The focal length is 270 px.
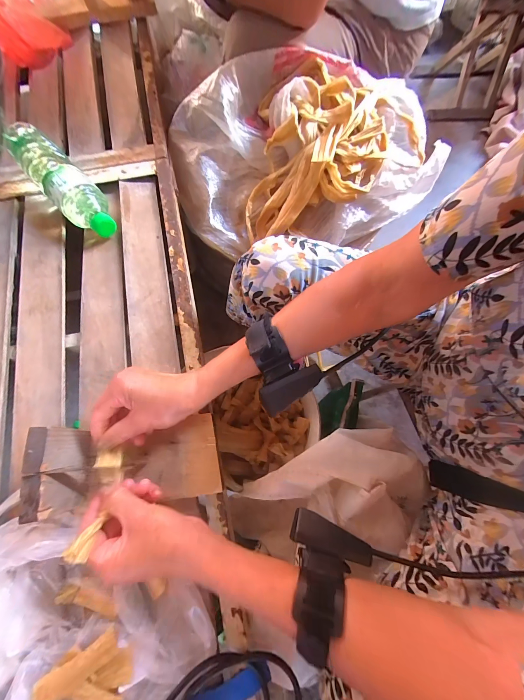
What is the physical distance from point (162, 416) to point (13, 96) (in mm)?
679

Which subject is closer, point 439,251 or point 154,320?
point 439,251

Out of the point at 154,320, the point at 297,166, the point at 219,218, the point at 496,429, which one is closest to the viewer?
the point at 496,429

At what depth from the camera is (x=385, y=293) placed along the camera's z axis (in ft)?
0.85

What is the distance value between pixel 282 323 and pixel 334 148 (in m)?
0.36

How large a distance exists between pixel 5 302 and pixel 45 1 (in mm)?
620

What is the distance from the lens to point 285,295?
304 millimetres

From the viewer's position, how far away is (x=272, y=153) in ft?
1.66

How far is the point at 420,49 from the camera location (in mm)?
545

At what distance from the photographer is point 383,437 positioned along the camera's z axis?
0.37 m

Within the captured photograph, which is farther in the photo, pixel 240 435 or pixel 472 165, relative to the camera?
pixel 472 165

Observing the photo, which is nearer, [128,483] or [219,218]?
[128,483]

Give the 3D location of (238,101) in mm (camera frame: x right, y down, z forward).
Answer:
(-41, -438, 485)

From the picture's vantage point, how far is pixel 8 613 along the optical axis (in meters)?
0.27

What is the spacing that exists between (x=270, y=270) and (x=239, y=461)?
0.38 m

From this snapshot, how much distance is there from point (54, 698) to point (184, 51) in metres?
0.94

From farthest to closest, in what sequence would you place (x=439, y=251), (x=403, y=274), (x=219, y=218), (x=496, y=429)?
(x=219, y=218), (x=496, y=429), (x=403, y=274), (x=439, y=251)

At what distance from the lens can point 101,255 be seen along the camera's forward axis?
0.42 metres

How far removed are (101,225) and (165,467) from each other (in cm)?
35.3

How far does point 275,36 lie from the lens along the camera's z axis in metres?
0.46

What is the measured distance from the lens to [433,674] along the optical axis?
174 mm

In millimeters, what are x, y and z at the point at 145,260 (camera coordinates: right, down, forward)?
(-174, -133, 410)

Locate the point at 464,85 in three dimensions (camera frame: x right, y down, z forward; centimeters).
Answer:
(67.0, -87.4, 90.8)
